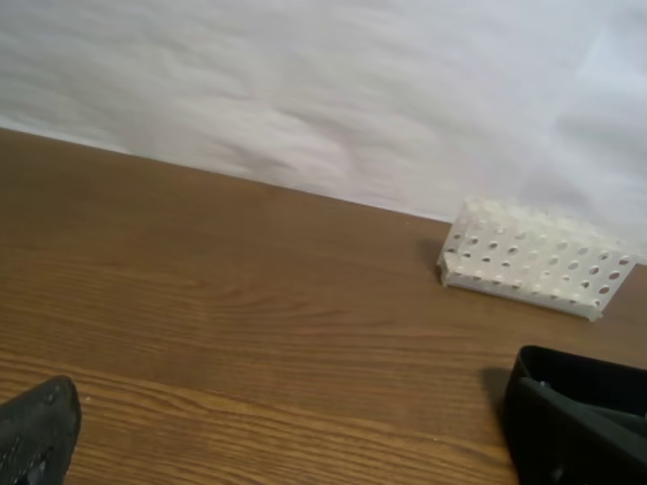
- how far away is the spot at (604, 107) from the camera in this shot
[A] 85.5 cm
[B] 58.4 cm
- B
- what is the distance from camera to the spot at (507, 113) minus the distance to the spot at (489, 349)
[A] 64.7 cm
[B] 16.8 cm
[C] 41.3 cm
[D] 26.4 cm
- B
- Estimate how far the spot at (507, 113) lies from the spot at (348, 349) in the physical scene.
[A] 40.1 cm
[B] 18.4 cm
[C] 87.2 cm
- A
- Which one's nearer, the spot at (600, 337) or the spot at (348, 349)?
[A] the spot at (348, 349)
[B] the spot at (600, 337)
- A
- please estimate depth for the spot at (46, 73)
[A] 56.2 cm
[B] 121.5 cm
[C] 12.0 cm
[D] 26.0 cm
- A
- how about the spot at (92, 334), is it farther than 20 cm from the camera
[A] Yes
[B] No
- A
